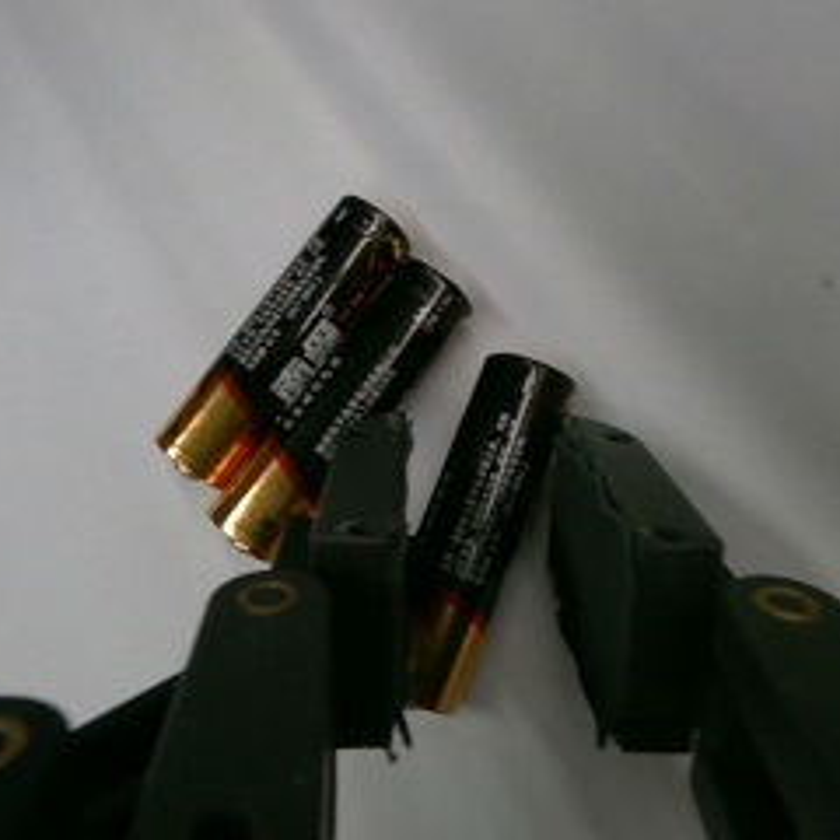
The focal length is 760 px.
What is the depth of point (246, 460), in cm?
11.2
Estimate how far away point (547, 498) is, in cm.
9.6
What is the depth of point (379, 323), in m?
0.11
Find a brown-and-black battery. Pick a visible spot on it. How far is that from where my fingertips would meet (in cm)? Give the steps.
Where the fingertips would meet: at (465, 479), depth ≈ 11.2 cm
Brown-and-black battery: at (330, 285), depth ≈ 11.2 cm
Ahead = object depth - fingertip depth = 11.2 - 11.2 = 0.0 cm
Right of the fingertips ≈ -2.0 cm
Down from the fingertips ≈ -2.9 cm
Distance = sqrt(ahead^2 + right^2 + down^2) = sqrt(0.0^2 + (-2.0)^2 + (-2.9)^2) = 3.5 cm
